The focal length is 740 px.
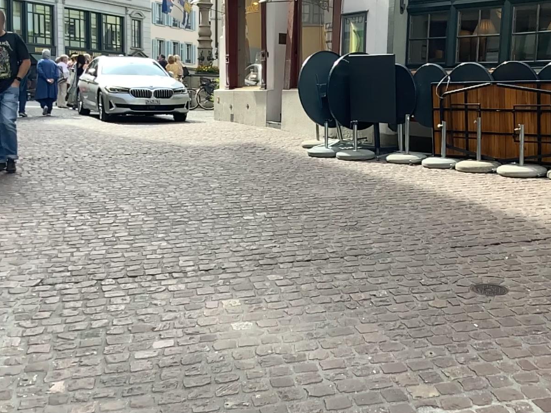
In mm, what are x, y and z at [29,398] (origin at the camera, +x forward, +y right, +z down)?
(2753, -889, 694)

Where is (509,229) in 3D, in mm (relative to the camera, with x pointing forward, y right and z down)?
(4800, 1554, 150)

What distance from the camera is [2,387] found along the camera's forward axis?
9.33 feet

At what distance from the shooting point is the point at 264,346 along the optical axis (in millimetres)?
3108

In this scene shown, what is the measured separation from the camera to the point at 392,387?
269 centimetres

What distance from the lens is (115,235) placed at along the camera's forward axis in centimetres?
501

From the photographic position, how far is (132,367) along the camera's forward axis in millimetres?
2977

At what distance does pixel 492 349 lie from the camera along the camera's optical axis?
9.69 ft

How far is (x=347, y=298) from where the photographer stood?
143 inches

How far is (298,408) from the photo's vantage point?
258 cm

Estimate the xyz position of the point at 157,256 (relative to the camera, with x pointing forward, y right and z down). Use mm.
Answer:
(4492, -708, 300)

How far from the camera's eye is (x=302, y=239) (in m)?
4.73
